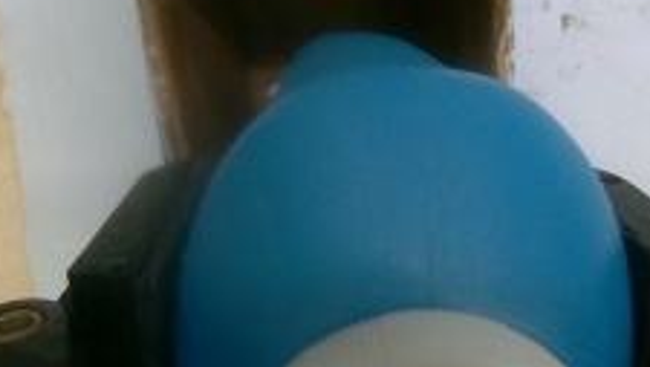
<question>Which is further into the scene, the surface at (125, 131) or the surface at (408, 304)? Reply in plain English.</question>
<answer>Of the surface at (125, 131) and the surface at (408, 304), the more remote from the camera is the surface at (125, 131).</answer>
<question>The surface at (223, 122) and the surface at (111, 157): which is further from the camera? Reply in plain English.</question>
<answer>Between the surface at (223, 122) and the surface at (111, 157), the greater distance from the camera belongs to the surface at (111, 157).</answer>
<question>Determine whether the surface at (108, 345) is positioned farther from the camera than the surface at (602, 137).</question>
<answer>Nope</answer>
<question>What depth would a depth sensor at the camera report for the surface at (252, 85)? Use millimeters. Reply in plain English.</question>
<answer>The depth of the surface at (252, 85) is 338 mm.</answer>
